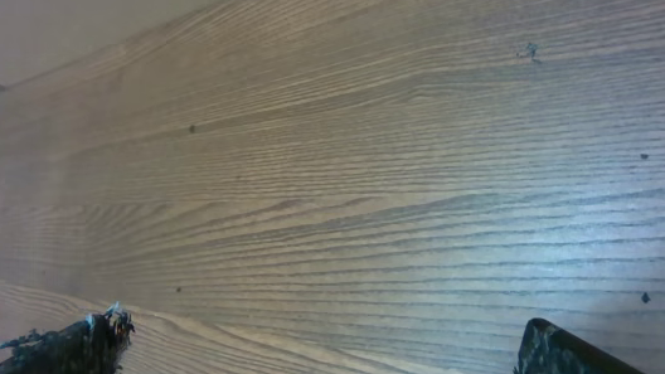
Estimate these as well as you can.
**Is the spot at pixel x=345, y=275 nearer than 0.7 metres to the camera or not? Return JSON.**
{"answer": true}

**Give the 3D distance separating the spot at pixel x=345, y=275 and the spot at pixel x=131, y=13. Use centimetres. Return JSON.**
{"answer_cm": 46.9}

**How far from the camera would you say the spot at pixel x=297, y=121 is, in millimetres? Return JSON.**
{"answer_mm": 392}

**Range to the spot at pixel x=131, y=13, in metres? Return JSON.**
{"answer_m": 0.544}

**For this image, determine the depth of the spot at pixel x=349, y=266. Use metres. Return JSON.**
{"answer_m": 0.329}

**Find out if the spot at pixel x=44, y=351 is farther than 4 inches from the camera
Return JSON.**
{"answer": false}

